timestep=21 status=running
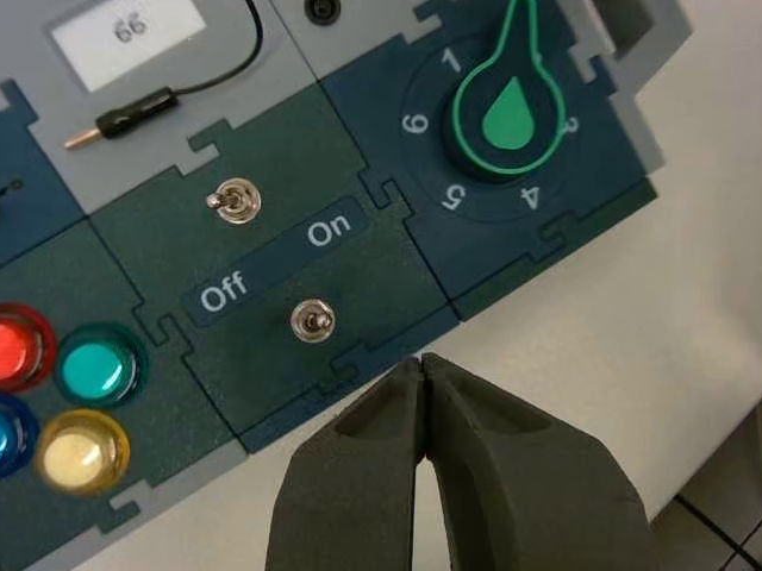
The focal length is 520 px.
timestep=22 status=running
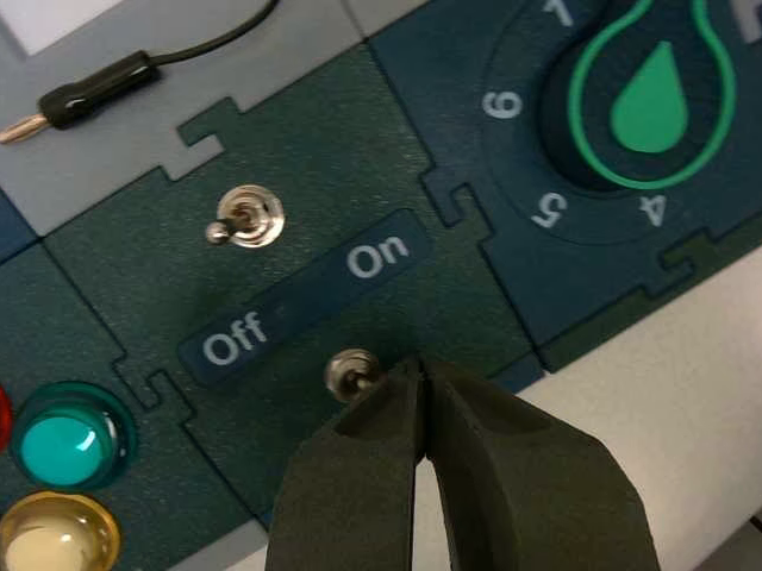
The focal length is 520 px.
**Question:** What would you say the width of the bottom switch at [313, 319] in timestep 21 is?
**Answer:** 17 millimeters or so.

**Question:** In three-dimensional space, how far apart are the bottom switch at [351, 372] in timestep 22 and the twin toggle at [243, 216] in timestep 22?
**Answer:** Just about 51 millimeters.

